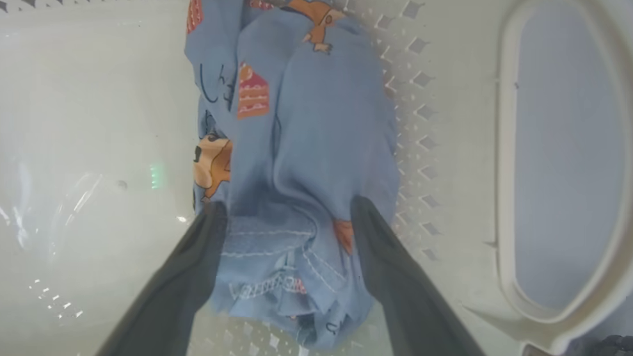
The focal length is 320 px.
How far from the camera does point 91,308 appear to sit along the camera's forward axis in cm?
21.1

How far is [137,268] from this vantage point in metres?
0.221

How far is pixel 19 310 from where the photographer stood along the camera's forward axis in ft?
0.642

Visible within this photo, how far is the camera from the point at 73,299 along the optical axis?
20.9cm

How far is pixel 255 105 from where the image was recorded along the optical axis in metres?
0.117

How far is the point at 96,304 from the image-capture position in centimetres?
21.2

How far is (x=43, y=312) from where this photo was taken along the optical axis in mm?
201

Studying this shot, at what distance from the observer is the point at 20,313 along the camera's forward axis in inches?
7.71

